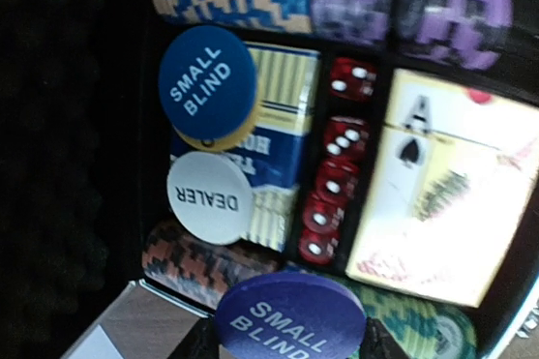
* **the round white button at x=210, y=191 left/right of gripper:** Left.
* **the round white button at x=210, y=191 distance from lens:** 14.7 cm.
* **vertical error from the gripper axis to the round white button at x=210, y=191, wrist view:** Up by 1.6 cm.
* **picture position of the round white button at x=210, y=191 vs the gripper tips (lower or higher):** Higher.
